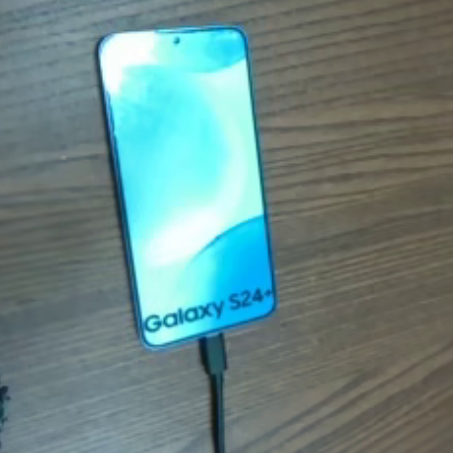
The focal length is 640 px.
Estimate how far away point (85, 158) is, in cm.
30.8
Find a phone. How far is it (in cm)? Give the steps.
Location: (178, 91)
Edges: (170, 31), (205, 334)
Size in pixels = sqrt((205 - 170)^2 + (334 - 31)^2) = 305 px
True size: about 15.6 cm
Depth = focal length * true size / size in pixels = 640 * 15.6 / 305 = 32.7 cm
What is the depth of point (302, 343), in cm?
37.3
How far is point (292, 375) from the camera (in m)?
0.371
